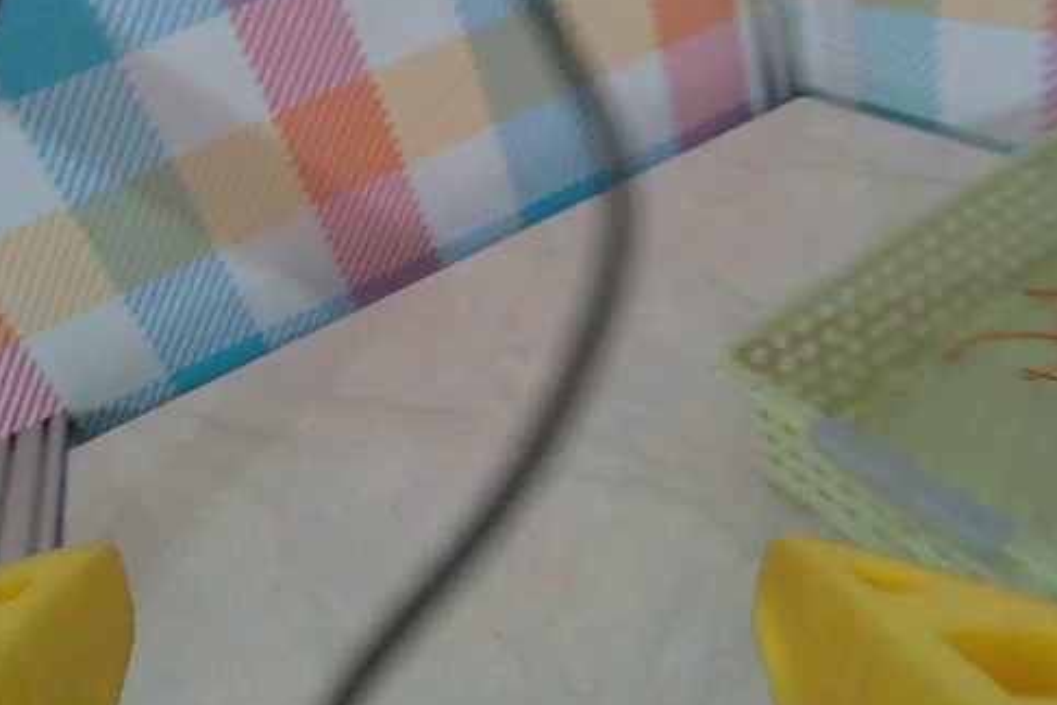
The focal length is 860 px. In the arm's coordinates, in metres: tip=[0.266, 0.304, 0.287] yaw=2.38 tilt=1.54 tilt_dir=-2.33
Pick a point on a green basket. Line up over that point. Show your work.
Green basket: at (966, 466)
Going straight down, the gripper lands: below the image
Gap right in the image ≈ 0.182 m
Gap up in the image ≈ 0.240 m
Image right, in the arm's axes = (cos(yaw), sin(yaw)) = (cos(2.38), sin(2.38)) = (-0.724, 0.690)
Image up, in the arm's axes = (-sin(yaw), cos(yaw)) = (-0.690, -0.724)
Move = gap right × image right + gap up × image up = 0.182 × (-0.724, 0.690) + 0.240 × (-0.690, -0.724) = (-0.297, -0.048) m
Goal = tip + move = (0.266, 0.304) + (-0.297, -0.048) = (-0.031, 0.256) m
Length of the move = √((-0.297)² + (-0.048)²) = 0.301 m
Lined up before the move (within 0.02 m)? 0.301 ≥ 0.02, so no
